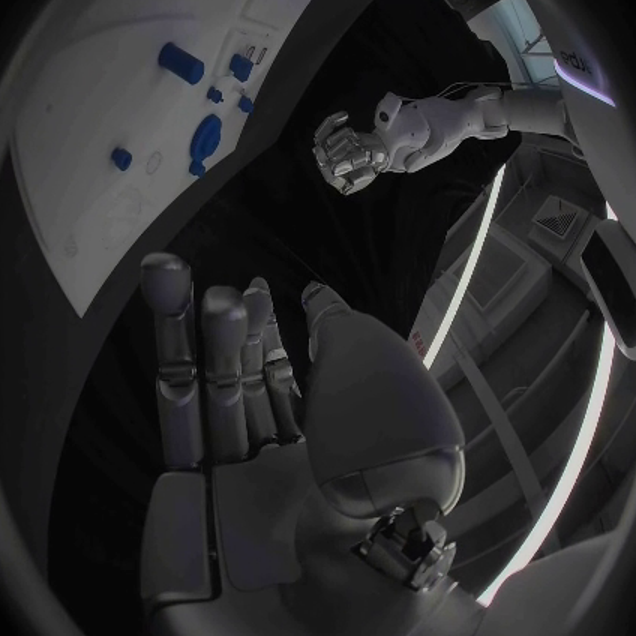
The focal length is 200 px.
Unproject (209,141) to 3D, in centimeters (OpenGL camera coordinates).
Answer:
(-15.0, 19.8, -21.8)

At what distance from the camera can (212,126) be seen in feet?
0.68

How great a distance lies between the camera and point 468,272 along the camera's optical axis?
1.41 m

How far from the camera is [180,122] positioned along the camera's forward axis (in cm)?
15.1

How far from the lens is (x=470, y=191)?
1.04m

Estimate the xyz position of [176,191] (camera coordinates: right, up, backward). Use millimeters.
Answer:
(-206, 150, -231)

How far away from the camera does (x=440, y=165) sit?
89.0 cm

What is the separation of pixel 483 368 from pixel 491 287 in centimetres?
73.5

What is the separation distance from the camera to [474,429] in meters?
1.46

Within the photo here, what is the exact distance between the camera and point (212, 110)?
19.3 cm

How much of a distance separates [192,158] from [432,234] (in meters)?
1.17

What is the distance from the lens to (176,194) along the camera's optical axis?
0.24 metres

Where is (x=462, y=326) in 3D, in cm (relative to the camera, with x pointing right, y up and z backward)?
(148.7, -6.3, -177.9)

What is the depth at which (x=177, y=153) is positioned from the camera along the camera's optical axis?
18.3 cm
